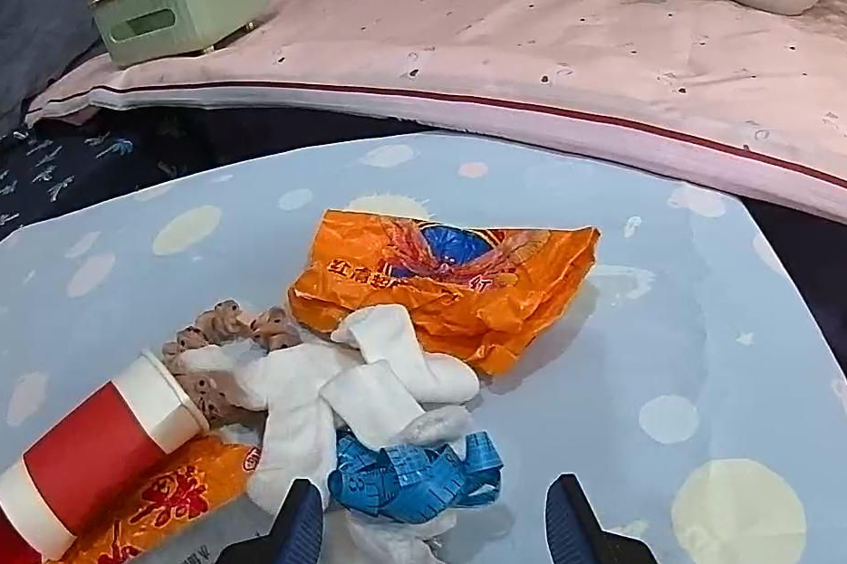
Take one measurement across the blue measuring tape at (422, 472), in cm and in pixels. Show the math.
Physical size ≈ 4.8 cm
Edges: (328, 477), (500, 479)
Size in the image = √((500 - 328)² + (479 - 477)²) = 172 px
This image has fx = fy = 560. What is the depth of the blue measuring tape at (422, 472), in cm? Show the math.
Distance from the camera = focal length · physical size / size in the image = 560 · 4.8 / 172 = 15.6 cm
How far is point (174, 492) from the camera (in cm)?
18.1
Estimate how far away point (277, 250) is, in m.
0.32
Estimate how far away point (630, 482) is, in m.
0.19
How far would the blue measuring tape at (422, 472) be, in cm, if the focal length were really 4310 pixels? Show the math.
Distance from the camera = focal length · physical size / size in the image = 4310 · 4.8 / 172 = 120.3 cm
